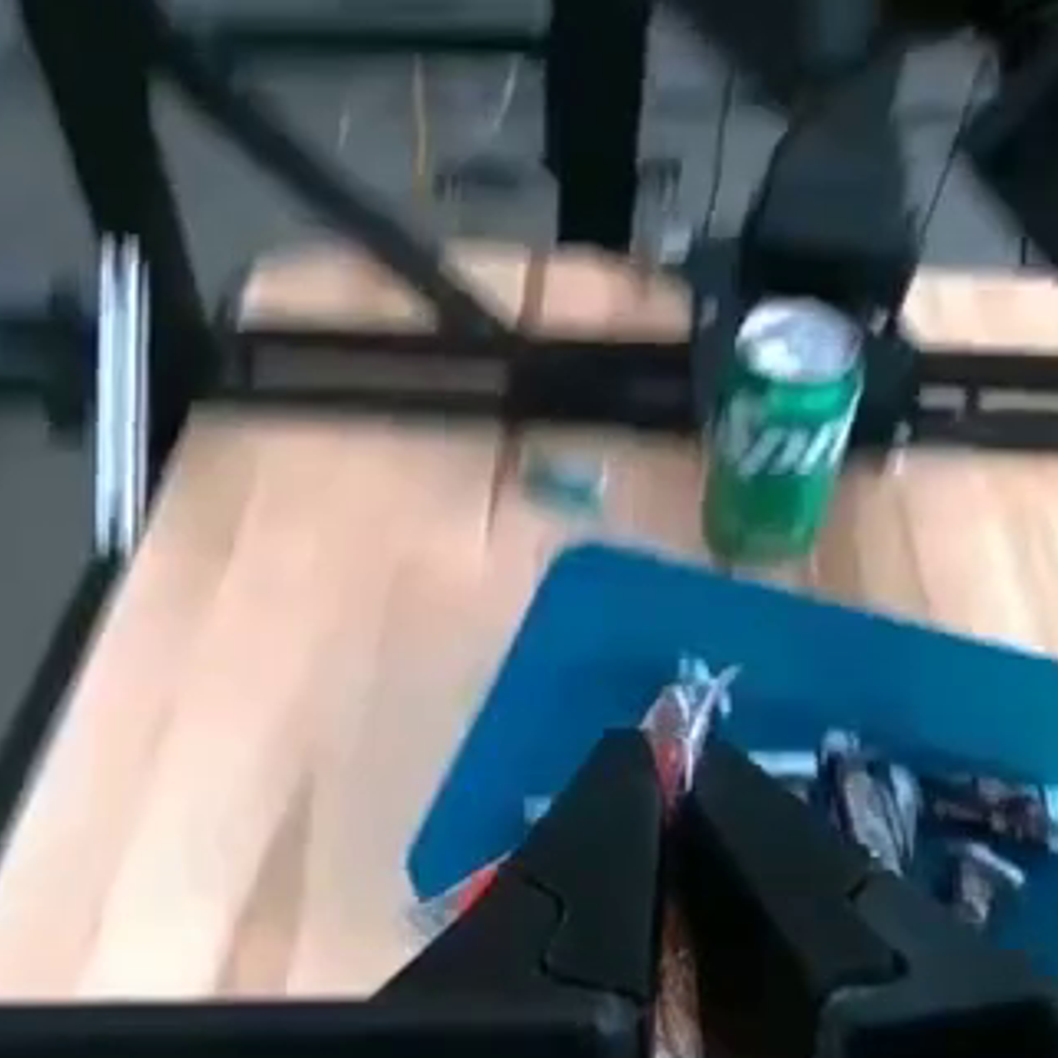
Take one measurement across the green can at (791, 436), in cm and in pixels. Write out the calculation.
Actual size ≈ 6.2 cm
Endpoints: (717, 417), (845, 451)
Apparent size = sqrt((845 - 717)^2 + (451 - 417)^2) = 132 px
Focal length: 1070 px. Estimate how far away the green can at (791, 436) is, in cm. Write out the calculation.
Depth = focal length * actual size / apparent size = 1070 * 6.2 / 132 = 50.3 cm
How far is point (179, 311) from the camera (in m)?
0.594
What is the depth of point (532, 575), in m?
0.558
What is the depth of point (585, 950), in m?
0.063
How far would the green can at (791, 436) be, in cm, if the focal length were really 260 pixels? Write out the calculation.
Depth = focal length * actual size / apparent size = 260 * 6.2 / 132 = 12.2 cm
